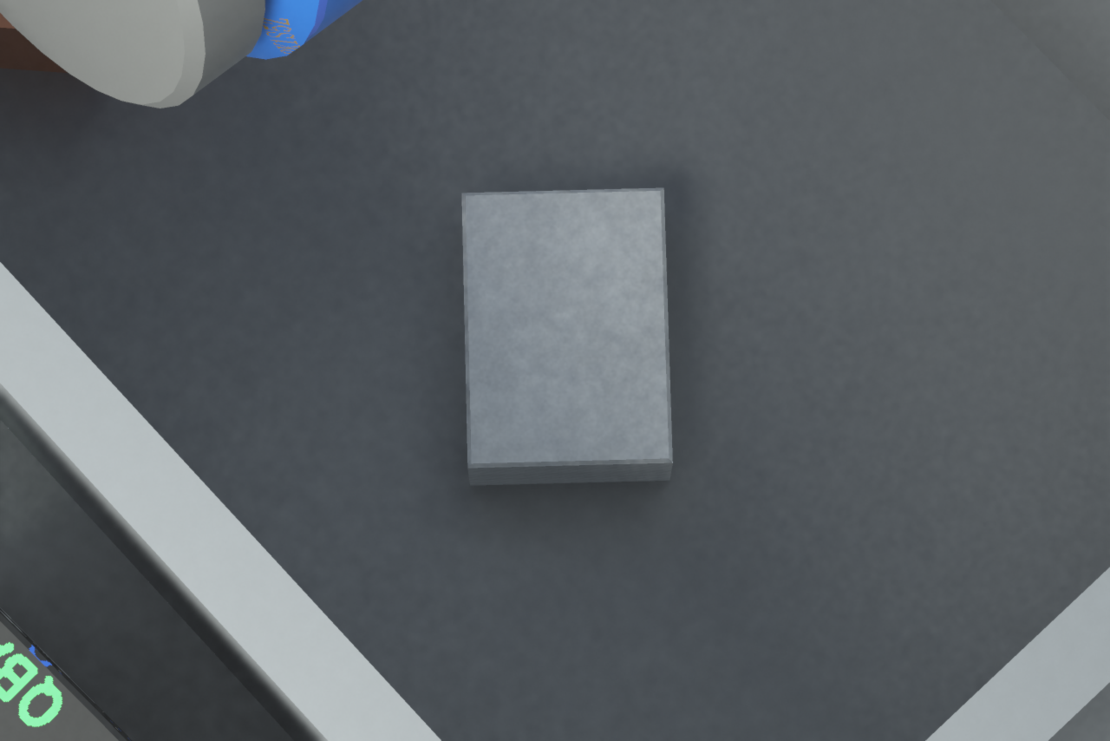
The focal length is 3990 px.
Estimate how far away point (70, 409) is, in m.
0.562
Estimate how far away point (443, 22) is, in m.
0.746
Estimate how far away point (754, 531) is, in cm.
72.8
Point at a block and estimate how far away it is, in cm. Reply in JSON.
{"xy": [566, 337], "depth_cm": 71.4}
